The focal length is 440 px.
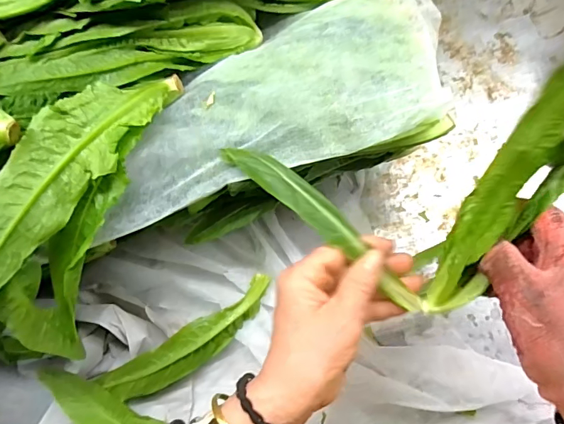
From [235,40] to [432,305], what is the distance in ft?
0.90

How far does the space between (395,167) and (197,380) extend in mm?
307

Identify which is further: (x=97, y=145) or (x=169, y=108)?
(x=169, y=108)

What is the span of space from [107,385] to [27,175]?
21.8 centimetres

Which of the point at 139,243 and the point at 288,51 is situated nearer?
the point at 288,51

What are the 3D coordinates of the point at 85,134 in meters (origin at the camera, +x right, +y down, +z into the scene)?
(-0.143, -0.056, 0.317)

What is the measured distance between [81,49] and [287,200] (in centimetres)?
20.2

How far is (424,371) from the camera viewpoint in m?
0.42

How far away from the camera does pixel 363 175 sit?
1.595ft

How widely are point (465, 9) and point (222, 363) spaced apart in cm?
49.8

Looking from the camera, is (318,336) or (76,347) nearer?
(318,336)

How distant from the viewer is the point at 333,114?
319 millimetres

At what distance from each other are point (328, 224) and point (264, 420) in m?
0.14

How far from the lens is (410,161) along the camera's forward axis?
0.49 meters

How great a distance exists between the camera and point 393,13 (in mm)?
368

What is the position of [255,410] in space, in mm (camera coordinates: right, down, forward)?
(-16, 125, 274)

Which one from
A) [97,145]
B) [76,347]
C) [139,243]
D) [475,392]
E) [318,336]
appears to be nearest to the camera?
[318,336]

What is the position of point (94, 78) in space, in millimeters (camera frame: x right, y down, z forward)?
(-142, -101, 330)

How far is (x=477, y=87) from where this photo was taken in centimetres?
50.2

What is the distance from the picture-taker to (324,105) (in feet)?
1.05

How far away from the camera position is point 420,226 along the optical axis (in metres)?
0.47

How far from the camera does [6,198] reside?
0.973 ft

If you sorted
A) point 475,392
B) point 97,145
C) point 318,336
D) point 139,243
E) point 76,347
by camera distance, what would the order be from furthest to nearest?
1. point 139,243
2. point 475,392
3. point 76,347
4. point 97,145
5. point 318,336
